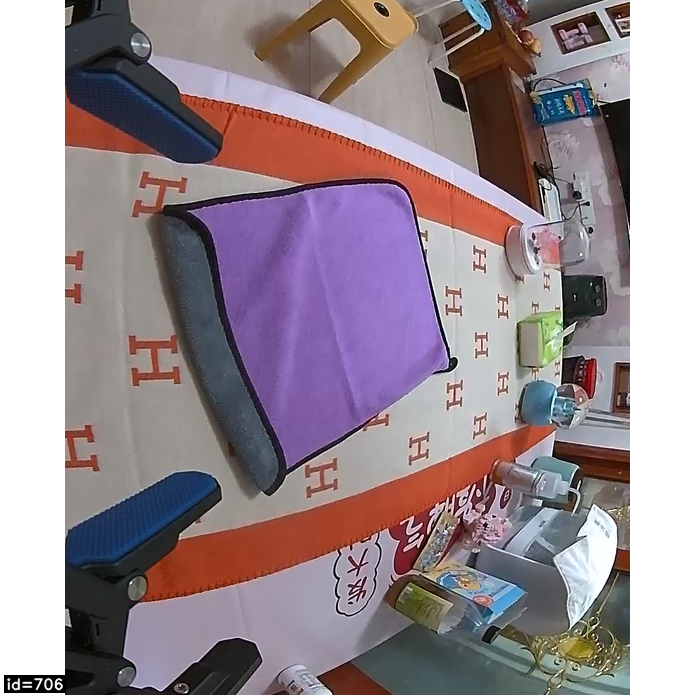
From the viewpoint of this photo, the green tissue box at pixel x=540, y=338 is 682 millimeters away.
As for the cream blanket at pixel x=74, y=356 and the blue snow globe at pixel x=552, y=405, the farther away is the blue snow globe.
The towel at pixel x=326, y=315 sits 408 millimeters from the camera.
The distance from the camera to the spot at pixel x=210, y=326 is 318 millimeters.
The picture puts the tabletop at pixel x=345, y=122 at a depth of 415 millimeters.
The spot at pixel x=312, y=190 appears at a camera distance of 384 millimeters.
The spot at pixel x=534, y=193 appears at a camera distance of 1708 millimeters.
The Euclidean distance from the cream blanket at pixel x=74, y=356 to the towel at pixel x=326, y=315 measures 264 millimeters.
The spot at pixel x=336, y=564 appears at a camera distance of 450 millimeters.
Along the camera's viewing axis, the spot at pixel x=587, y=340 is 1875 millimeters out.
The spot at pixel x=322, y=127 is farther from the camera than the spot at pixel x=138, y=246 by 113 millimeters.
